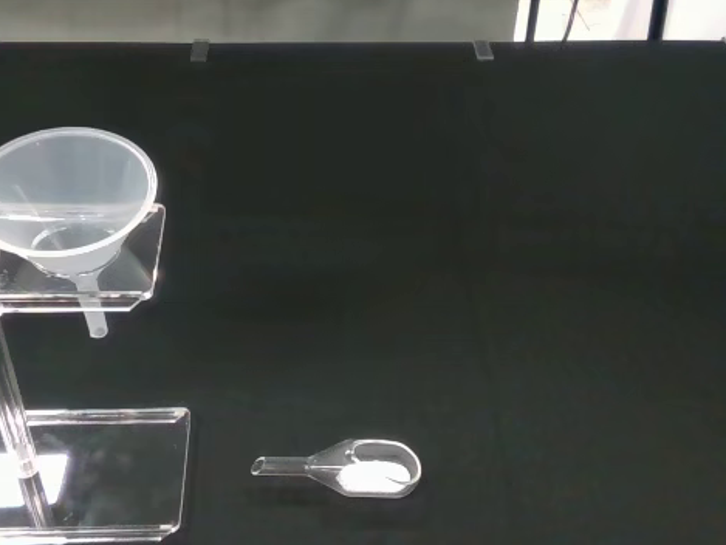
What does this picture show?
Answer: A translucent funnel sits in a clear stand beside a small clear scoop-like vessel holding white material, all on a black surface.
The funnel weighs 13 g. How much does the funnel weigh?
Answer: The funnel weighs 13 g.
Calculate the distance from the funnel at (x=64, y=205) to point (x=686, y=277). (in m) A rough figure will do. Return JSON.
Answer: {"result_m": 0.50}
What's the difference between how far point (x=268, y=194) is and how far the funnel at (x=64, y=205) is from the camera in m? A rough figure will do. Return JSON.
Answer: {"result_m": 0.34}
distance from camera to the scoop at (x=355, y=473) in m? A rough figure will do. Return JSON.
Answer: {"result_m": 0.60}
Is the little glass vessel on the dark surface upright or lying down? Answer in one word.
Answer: Lying
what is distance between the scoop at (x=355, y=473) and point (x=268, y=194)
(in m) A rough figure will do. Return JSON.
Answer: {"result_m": 0.31}
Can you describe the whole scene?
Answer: A black surface fills most of the view, with a clear plastic stand at the left holding a translucent funnel. A small clear vessel with a narrow tubular end and some white material inside lies near the bottom. Two small pieces of tape are at the far edge of the black surface, with a pale area beyond it.
